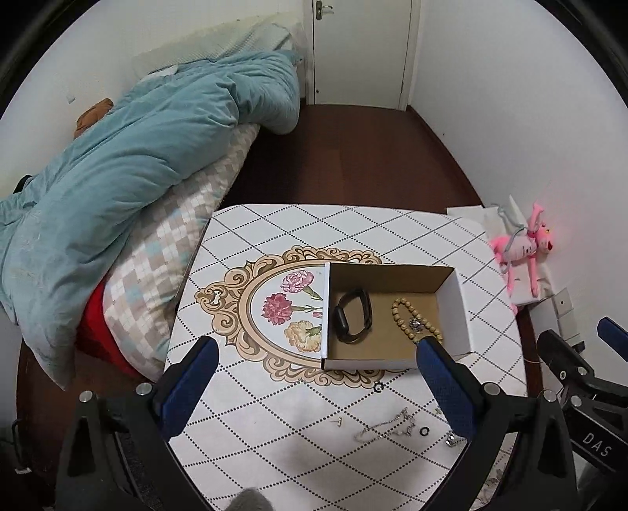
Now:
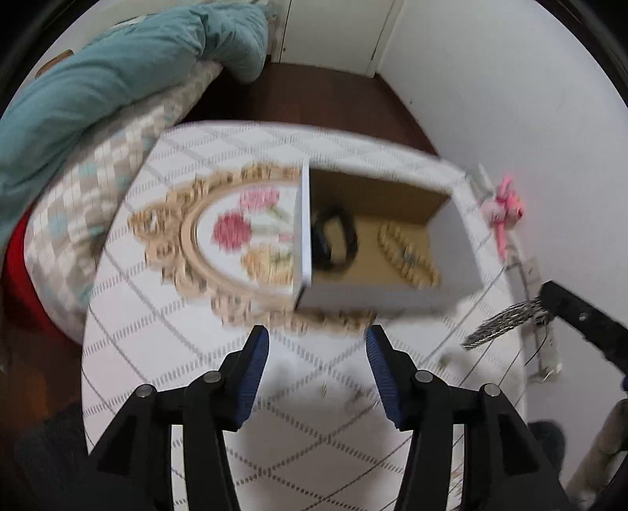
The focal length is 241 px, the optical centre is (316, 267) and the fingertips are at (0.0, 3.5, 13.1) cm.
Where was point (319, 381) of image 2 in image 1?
[336, 418]
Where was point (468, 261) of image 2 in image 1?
[463, 330]
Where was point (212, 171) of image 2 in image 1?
[259, 254]
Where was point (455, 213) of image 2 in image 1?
[455, 284]
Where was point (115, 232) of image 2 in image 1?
[184, 303]
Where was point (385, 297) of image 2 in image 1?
[390, 363]
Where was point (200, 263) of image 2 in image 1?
[255, 332]
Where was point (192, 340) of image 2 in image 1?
[249, 388]
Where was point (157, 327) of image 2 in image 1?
[224, 378]
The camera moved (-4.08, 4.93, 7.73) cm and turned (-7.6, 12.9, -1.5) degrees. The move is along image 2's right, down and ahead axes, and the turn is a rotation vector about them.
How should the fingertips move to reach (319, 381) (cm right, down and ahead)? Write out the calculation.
Match in image 1: (336, 418)
Lens distortion: too large to triangulate
Estimated depth ≈ 19.5 cm
Right of the camera ≈ 0.3 cm
Down from the camera ≈ 10.1 cm
From the fingertips = (right, down, depth) − fingertips = (0.3, 10.1, 19.5) − (0.0, 3.5, 13.1) = (0.3, 6.6, 6.4) cm
Is that point where the fingertips would close? no
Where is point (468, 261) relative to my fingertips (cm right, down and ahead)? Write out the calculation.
Match in image 1: (463, 330)
Lens distortion: noticeable, but triangulation still works here
Corrected for the turn = (463, 330) rotated by (7.6, -12.9, 1.5) degrees = (393, 295)
Disparity in x = 393 − 468 = -75 px
Pixels from centre = 393 − 316 = 77 px
Depth = (focal length × move right − pixels from centre × move ahead) ÷ disparity = (241 × (-4.08) − 77 × 7.73) ÷ (-75) = (-983.28 − 595.21) ÷ (-75) = -1578.49 ÷ (-75) = 21.0 cm
Right of the camera ≈ 15.3 cm
Down from the camera ≈ -0.5 cm
From the fingertips = (right, down, depth) − fingertips = (15.3, -0.5, 21.0) − (0.0, 3.5, 13.1) = (15.3, -4.0, 7.9) cm
Is that point where the fingertips would close? no
